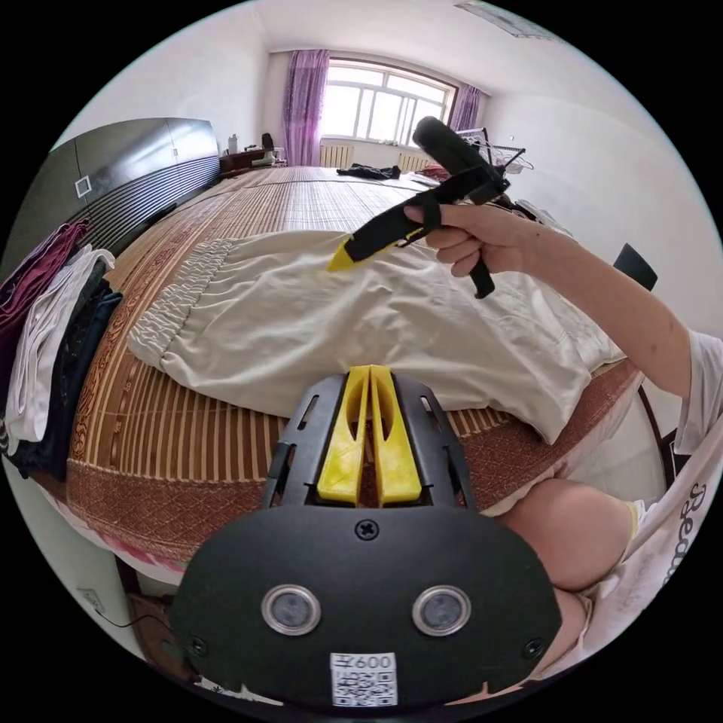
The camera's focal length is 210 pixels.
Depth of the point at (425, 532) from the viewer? 0.045 m
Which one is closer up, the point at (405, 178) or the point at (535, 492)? the point at (535, 492)
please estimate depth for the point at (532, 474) 0.182 m
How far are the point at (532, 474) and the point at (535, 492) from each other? 0.030 m
